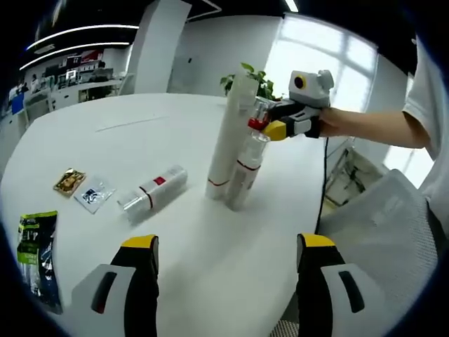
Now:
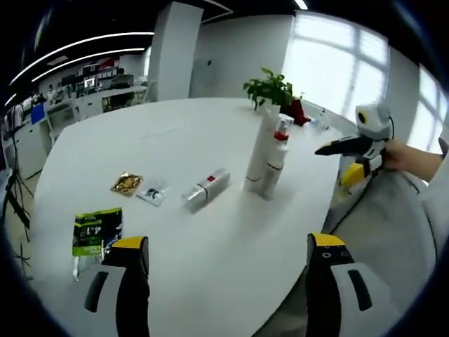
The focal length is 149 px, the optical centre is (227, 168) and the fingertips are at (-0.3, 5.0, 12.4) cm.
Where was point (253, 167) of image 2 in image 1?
[218, 166]
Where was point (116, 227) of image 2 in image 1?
[51, 234]
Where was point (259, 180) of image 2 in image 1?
[225, 183]
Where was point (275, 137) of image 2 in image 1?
[250, 125]
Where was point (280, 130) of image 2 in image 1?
[258, 116]
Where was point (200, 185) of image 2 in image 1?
[143, 189]
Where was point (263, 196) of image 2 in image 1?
[231, 206]
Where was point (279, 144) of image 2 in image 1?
[255, 134]
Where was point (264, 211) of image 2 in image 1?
[231, 226]
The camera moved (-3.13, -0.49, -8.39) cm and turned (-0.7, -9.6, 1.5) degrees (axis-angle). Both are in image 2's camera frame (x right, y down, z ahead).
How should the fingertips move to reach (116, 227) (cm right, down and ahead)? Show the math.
In image 1: (51, 234)
Lens distortion: too large to triangulate
Depth by eye ≈ 19.1 cm
Right of the camera ≈ -19.3 cm
Down from the camera ≈ 10.2 cm
From the fingertips = (right, down, depth) - fingertips = (-19.3, 10.2, 19.1) - (-0.3, 5.0, 12.4) = (-19.0, 5.2, 6.7) cm
Would the fingertips close on that exact spot? no
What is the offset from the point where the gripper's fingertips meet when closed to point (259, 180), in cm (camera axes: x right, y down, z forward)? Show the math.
In image 1: (225, 183)
Lens distortion: small
With the camera's turn undone = (225, 183) rotated by (0.7, 9.6, -1.5) degrees = (251, 181)
Shift in x = 251 - 259 = -8 px, too small to triangulate
Depth by eye ≈ 30.4 cm
Right of the camera = (x - centre x) × depth / focal length = (259 - 227) × 30.4 / 149 = 6.5 cm
Down from the camera = (y - centre y) × depth / focal length = (180 - 168) × 30.4 / 149 = 2.4 cm
From the fingertips = (right, down, depth) - fingertips = (6.5, 2.4, 30.4) - (-0.3, 5.0, 12.4) = (6.8, -2.6, 18.0) cm
Would the fingertips close on that exact spot? no
